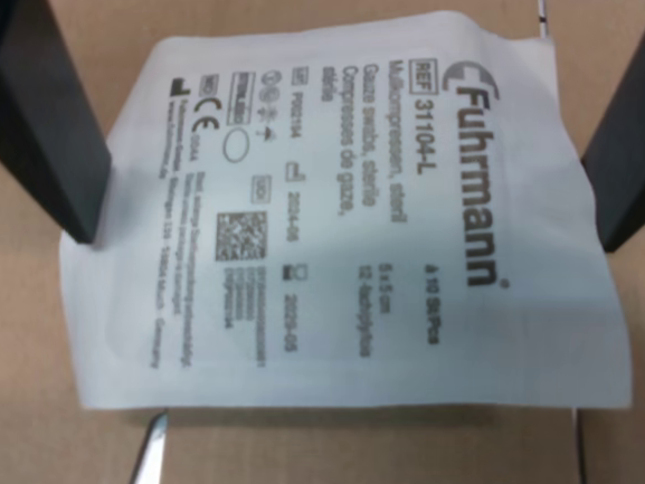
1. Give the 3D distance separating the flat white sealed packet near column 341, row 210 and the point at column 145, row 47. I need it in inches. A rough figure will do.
3 in
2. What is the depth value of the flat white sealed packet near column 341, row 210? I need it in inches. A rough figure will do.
4 in
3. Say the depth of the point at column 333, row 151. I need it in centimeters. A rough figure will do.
12 cm
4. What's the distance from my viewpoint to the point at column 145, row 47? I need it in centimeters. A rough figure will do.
16 cm
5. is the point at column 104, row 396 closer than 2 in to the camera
No
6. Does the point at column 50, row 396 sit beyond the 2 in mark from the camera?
Yes
